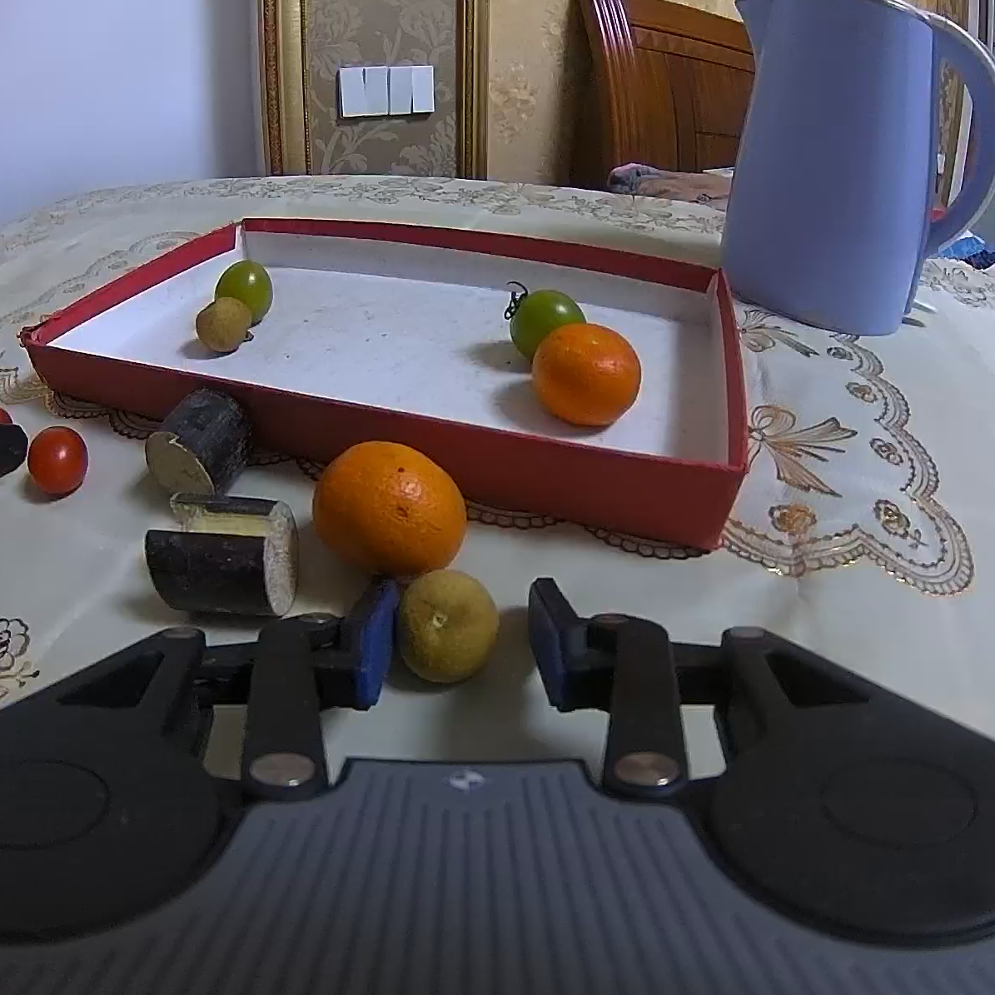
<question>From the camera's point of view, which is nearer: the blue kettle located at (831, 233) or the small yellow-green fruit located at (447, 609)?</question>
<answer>small yellow-green fruit</answer>
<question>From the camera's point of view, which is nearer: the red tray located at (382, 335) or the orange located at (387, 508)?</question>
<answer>orange</answer>
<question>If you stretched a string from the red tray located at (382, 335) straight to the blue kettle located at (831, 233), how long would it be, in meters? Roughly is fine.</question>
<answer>0.28</answer>
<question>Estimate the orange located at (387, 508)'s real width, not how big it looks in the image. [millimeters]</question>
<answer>41</answer>
